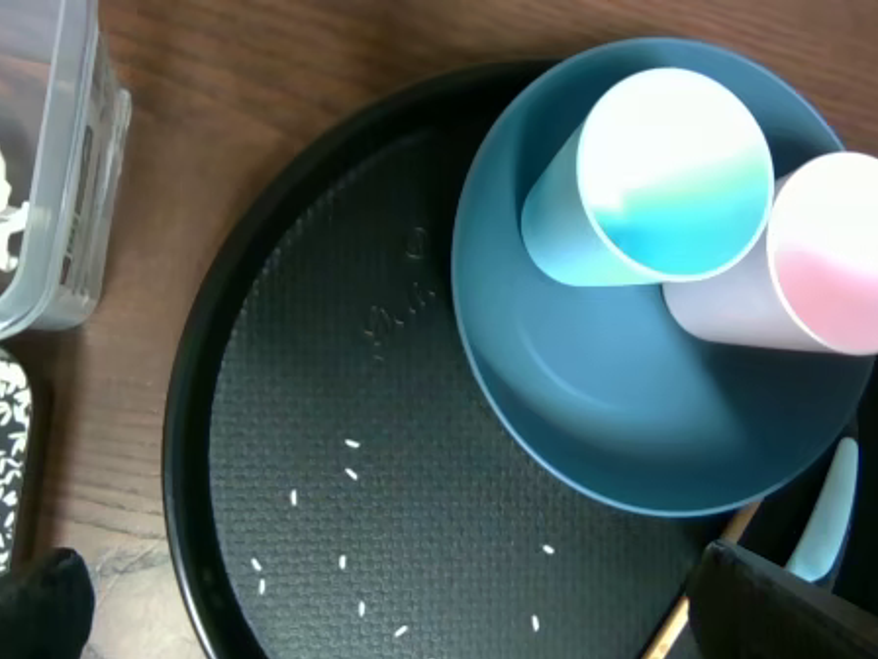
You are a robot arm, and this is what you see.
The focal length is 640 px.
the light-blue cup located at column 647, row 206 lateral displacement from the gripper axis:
106 millimetres right
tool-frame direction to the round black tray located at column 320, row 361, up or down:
down
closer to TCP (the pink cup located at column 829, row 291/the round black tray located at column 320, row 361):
the round black tray
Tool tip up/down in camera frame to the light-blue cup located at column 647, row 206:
up
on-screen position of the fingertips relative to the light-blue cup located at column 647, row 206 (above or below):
below
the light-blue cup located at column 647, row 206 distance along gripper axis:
193 millimetres
